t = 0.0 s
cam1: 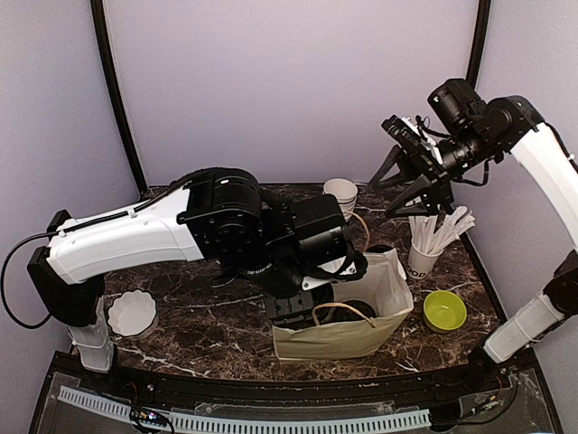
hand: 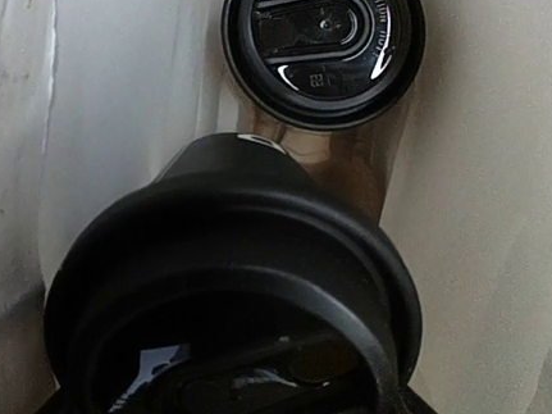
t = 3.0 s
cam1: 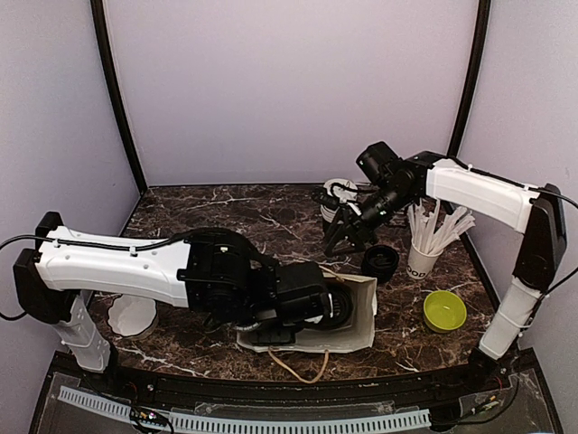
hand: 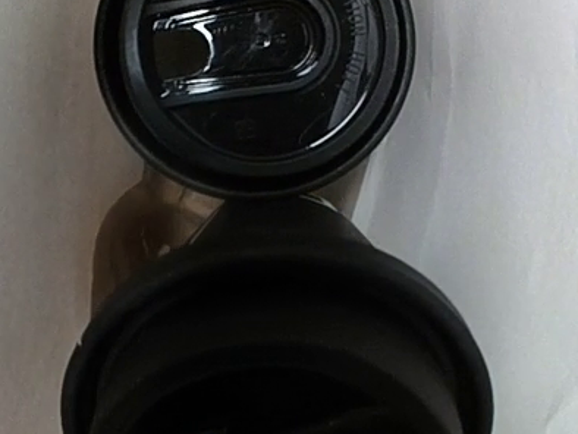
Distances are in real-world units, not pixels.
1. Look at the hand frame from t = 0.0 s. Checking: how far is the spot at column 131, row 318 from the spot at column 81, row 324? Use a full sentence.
The spot at column 131, row 318 and the spot at column 81, row 324 sit about 10 mm from each other.
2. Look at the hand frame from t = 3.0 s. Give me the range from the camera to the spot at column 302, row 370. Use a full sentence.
The camera sees the spot at column 302, row 370 at a depth of 69 mm.
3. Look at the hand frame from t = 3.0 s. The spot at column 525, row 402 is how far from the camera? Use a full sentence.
From the lens, the spot at column 525, row 402 is about 218 mm away.
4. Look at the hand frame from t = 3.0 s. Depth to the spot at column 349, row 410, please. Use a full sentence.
The spot at column 349, row 410 lies at roughly 71 mm from the camera.
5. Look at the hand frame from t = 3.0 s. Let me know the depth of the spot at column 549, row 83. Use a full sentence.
The range from the camera to the spot at column 549, row 83 is 194 mm.
